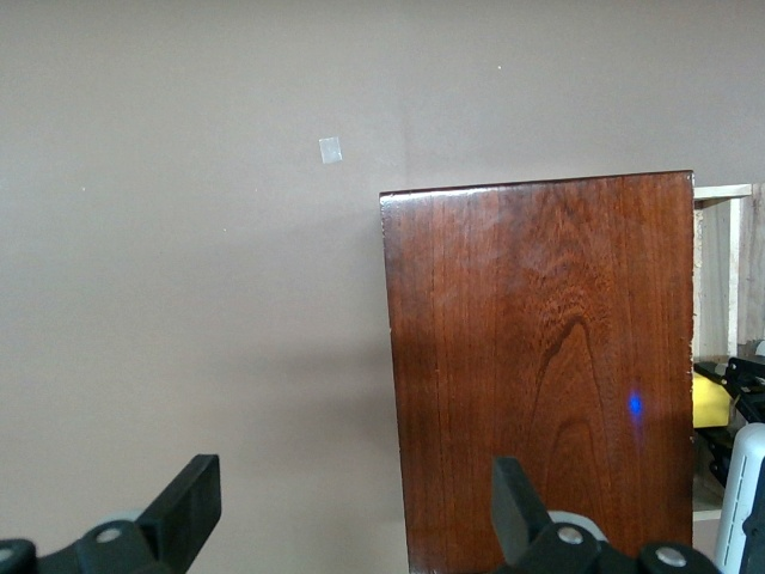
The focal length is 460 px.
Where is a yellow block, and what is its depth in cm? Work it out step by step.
Location: (710, 397)
Opposite edges: (711, 380), (711, 426)
Apparent span = 426 - 380 = 46 px
Physical span ≈ 4.5 cm
Depth = focal length * physical span / apparent span = 460 * 4.5 / 46 = 45.0 cm
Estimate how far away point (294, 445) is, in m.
0.619
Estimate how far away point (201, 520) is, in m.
0.137
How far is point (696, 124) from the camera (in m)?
0.570
